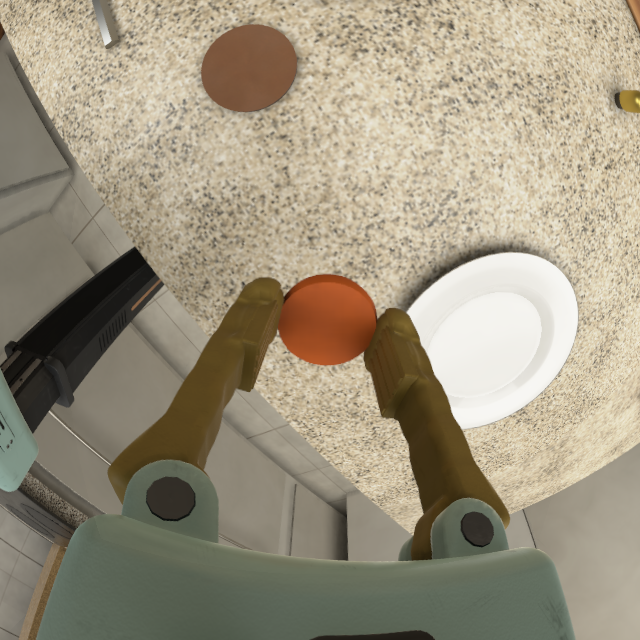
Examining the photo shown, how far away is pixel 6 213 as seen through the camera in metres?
0.704

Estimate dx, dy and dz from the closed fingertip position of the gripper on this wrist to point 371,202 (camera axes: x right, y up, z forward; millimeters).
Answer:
(48, 116, 162)

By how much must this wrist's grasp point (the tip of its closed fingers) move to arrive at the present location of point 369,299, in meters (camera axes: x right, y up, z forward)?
(0.017, 0.010, -0.009)

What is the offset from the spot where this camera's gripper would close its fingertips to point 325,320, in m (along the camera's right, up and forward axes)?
(0.000, 0.002, -0.006)

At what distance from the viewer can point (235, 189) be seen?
29.3 cm

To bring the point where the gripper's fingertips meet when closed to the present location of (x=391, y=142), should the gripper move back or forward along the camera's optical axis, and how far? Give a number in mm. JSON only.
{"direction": "forward", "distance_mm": 131}

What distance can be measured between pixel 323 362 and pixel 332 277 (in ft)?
0.128

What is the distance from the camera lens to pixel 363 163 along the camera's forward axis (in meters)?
0.278

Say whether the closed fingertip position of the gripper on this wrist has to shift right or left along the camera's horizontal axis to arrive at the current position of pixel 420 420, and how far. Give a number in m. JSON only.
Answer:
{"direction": "right", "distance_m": 0.029}

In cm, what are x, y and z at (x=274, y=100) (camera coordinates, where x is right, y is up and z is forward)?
(-4.1, 19.7, 24.3)

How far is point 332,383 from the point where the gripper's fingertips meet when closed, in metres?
0.296

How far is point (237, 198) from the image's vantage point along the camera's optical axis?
298 millimetres

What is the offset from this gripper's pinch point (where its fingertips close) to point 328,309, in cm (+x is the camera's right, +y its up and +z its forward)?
(0.1, 0.6, -0.9)

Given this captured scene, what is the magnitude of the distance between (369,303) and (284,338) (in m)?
0.038

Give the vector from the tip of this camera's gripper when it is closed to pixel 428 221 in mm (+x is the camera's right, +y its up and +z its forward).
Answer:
(107, 102, 170)

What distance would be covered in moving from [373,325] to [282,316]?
3.7cm

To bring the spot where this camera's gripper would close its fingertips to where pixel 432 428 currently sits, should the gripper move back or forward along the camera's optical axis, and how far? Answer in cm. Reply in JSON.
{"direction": "back", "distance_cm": 4.9}

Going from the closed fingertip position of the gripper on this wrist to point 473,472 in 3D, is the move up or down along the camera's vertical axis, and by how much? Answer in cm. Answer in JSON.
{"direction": "down", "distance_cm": 3.8}

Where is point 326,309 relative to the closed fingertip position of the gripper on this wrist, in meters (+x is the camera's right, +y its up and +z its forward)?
(0.000, 0.006, -0.009)

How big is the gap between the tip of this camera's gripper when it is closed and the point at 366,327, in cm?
1.7
